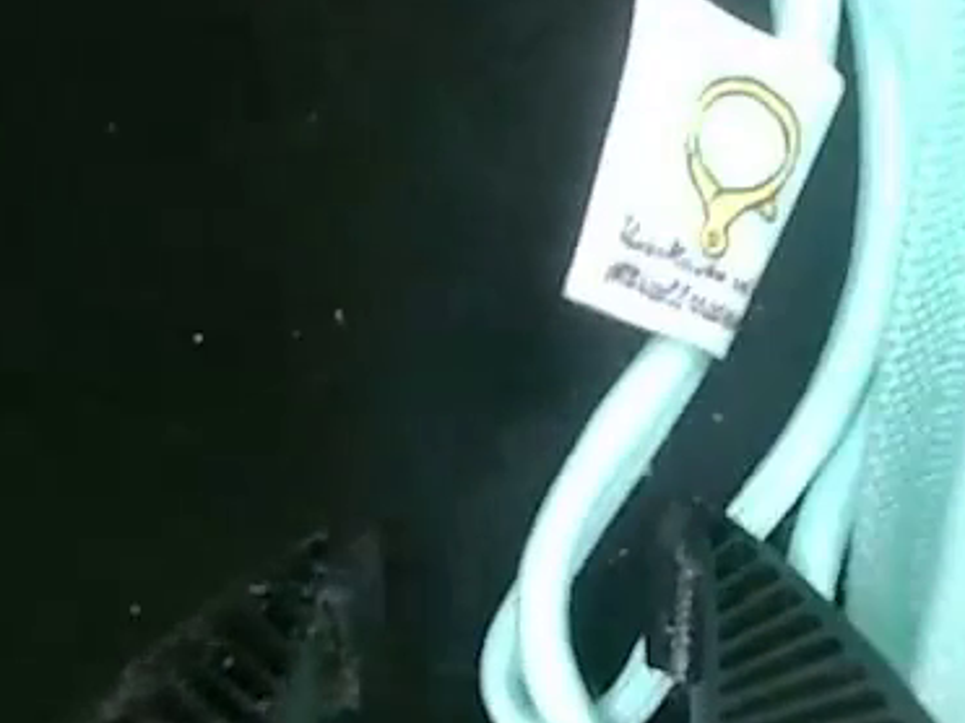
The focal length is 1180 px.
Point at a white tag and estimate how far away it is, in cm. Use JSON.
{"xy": [721, 115], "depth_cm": 9.9}
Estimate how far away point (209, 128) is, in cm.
11.7
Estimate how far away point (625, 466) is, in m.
0.111
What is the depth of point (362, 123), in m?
0.117
